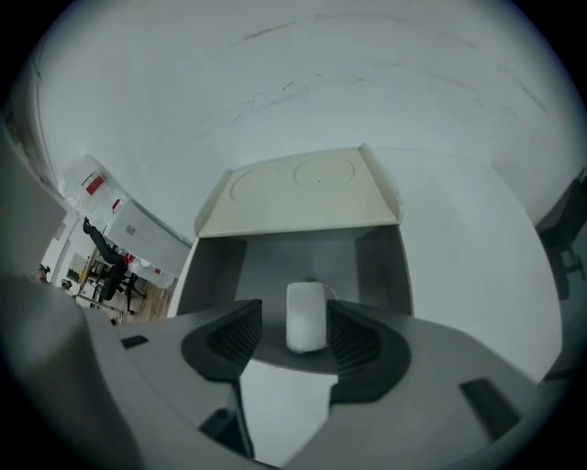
Operator: Depth comparison between the spot at pixel (345,224) and the spot at pixel (187,130): which is farther?
Robot: The spot at pixel (187,130).
Operator: what depth is the spot at pixel (371,300) at
Robot: 13cm.
Operator: Give me the range from the camera to the spot at pixel (277,114).
Robot: 26cm.
Operator: How far from the camera would you say the spot at pixel (330,158) is?
Robot: 17cm.
Operator: So how far away from us is the spot at pixel (186,209) in this picture?
Robot: 59cm.
